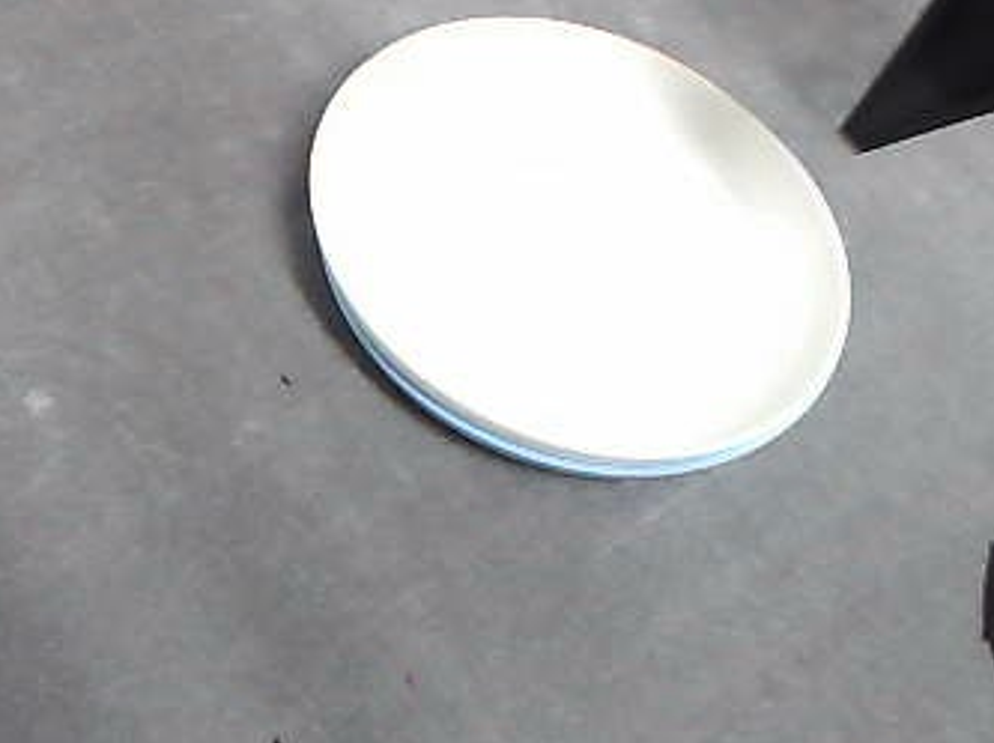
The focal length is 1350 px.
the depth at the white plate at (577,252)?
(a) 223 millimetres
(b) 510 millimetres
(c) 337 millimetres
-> b
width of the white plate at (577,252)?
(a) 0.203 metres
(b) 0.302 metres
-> a
